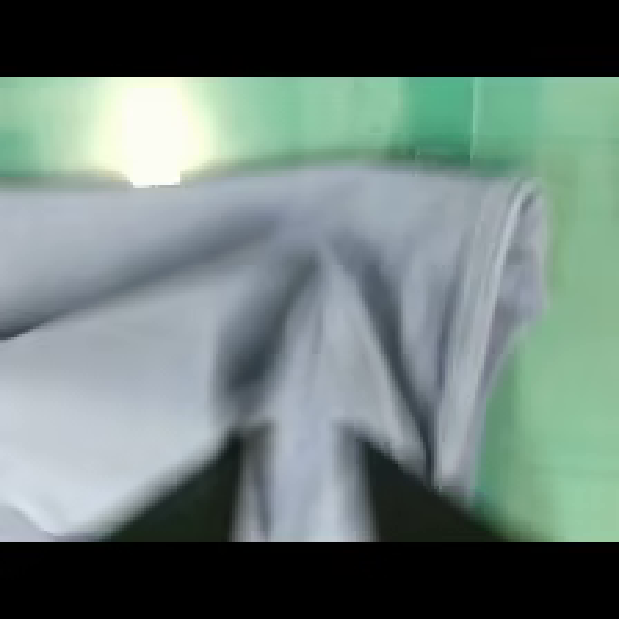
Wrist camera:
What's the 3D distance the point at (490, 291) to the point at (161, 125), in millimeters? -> 140
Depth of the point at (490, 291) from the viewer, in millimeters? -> 232
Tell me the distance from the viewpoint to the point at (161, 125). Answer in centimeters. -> 24.5
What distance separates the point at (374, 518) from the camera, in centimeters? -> 11.3
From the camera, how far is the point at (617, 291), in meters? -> 0.236
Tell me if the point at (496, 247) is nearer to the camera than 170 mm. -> No
